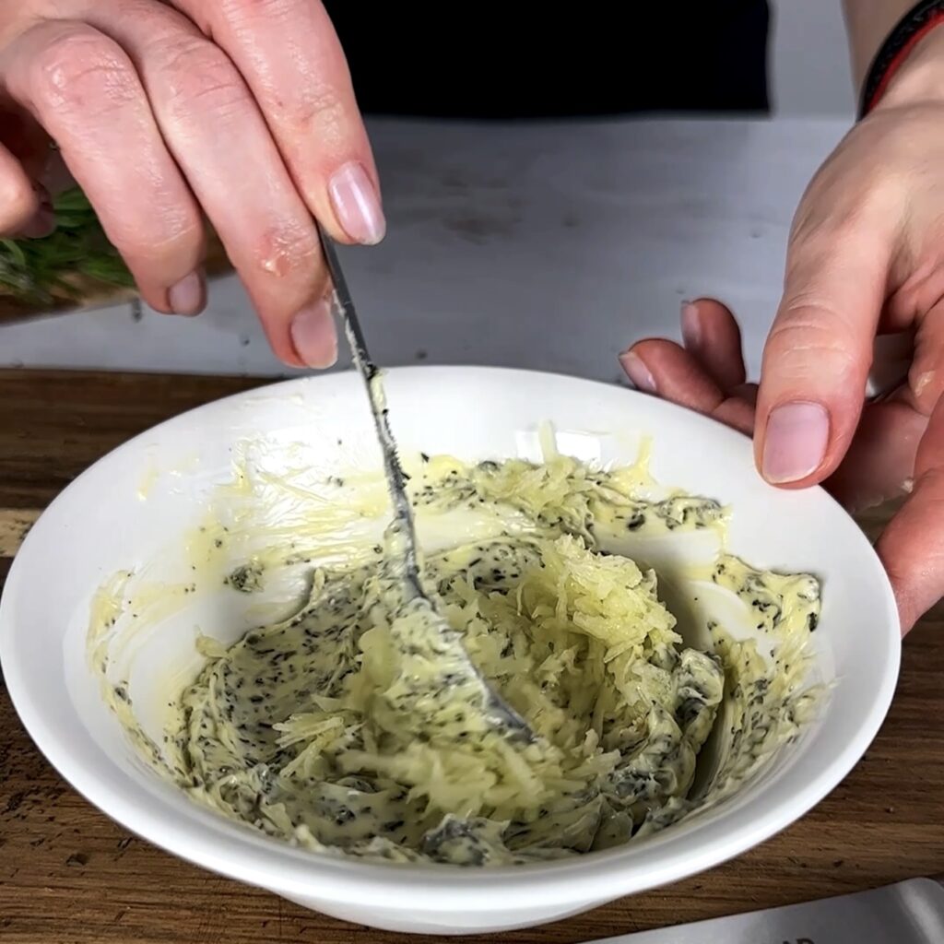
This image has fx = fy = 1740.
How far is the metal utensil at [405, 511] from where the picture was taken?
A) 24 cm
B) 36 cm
B

